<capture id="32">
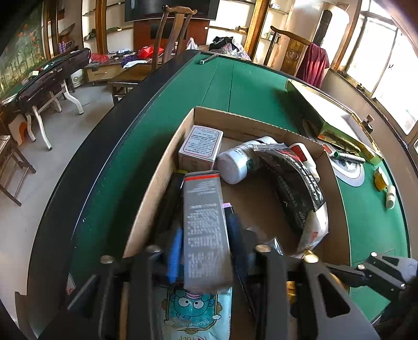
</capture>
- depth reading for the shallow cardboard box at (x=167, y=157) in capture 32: 14.3 cm.
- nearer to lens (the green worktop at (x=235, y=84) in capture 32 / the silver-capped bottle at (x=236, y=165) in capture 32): The silver-capped bottle.
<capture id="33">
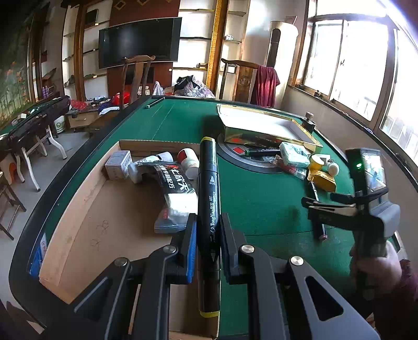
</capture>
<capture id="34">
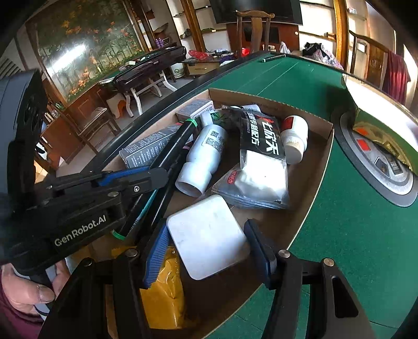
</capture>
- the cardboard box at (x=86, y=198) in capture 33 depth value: 19.6 cm.
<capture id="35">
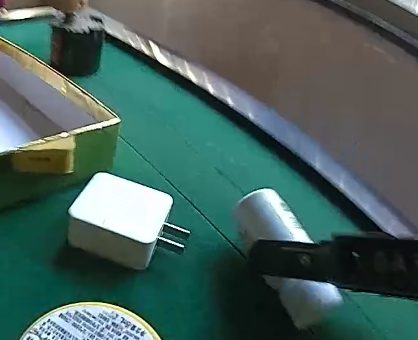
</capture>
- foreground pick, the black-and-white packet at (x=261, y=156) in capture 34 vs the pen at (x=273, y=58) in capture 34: The black-and-white packet.
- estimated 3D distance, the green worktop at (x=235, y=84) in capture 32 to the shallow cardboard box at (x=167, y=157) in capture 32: 30.5 cm.
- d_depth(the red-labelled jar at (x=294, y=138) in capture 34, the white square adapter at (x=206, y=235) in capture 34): 3.9 cm.
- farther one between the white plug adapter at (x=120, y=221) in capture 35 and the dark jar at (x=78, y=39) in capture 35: The dark jar.
